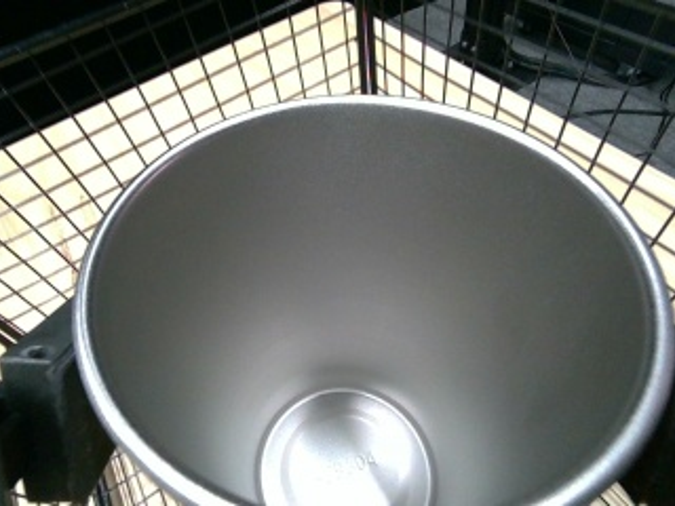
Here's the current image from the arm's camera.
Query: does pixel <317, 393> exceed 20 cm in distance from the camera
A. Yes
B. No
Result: B
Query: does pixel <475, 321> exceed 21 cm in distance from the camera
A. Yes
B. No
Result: B
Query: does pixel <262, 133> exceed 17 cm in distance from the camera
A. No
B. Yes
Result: A
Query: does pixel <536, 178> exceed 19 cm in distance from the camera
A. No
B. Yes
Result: A
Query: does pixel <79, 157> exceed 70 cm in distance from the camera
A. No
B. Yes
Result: A
